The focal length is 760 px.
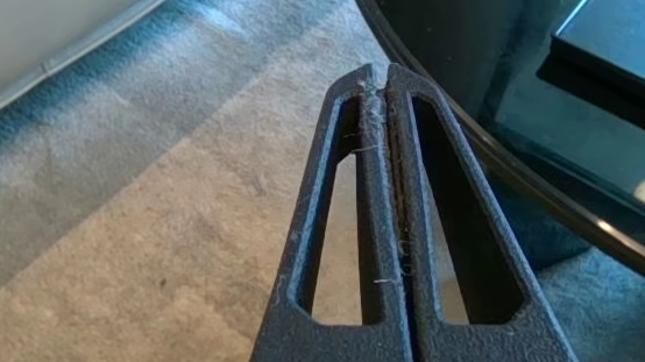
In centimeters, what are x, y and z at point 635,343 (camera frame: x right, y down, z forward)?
(37.4, 19.5, 92.6)

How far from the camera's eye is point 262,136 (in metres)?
1.117

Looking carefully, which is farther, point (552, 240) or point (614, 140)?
point (552, 240)

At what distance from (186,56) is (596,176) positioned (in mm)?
838

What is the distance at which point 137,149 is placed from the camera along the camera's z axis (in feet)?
3.561

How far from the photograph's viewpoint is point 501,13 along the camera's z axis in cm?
61.0

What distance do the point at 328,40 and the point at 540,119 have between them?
2.503 ft

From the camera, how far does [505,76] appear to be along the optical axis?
563 millimetres

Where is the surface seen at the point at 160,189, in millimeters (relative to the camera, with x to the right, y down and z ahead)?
(-221, 12, 1043)

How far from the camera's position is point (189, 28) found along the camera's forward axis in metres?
1.261

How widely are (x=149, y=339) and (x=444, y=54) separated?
0.515m

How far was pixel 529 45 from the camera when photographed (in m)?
0.587

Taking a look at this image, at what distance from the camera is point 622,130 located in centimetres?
53.6

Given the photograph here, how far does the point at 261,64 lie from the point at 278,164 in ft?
0.692

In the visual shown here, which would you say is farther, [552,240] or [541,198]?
[552,240]

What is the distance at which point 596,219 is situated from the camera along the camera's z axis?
18.96 inches

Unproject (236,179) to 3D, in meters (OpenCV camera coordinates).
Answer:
(-0.119, -0.001, 1.063)

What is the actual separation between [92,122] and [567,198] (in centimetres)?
79.8

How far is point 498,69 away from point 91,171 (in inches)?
26.13

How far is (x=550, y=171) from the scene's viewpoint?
1.656 feet
